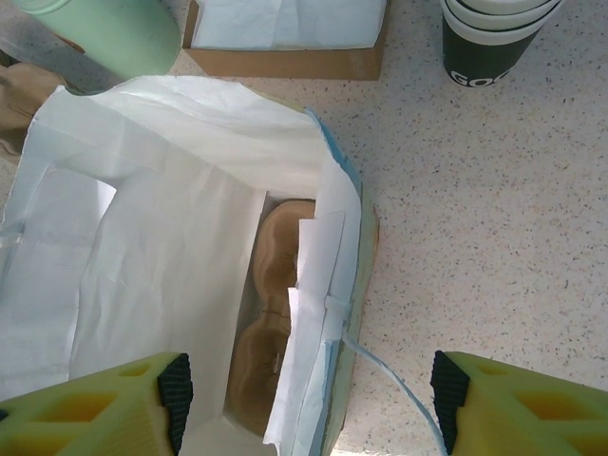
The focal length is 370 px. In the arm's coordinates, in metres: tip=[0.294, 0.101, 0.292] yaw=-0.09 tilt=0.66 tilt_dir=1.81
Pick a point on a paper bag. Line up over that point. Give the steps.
Paper bag: at (171, 237)
Where the gripper would land: (379, 312)
Offset right in the picture ≈ -0.126 m
Offset up in the picture ≈ 0.056 m
Picture right, in the arm's axes = (cos(yaw), sin(yaw)) = (cos(-0.09), sin(-0.09)) = (0.996, -0.090)
Picture up, in the arm's axes = (-sin(yaw), cos(yaw)) = (0.090, 0.996)
Move = offset right × picture right + offset up × picture up = -0.126 × (0.996, -0.090) + 0.056 × (0.090, 0.996) = (-0.120, 0.067) m
Target = tip + move = (0.294, 0.101) + (-0.120, 0.067) = (0.174, 0.168) m
Distance to move = √((-0.120)² + 0.067²) = 0.137 m
Already lined up (within 0.02 m)? 0.137 ≥ 0.02, so no
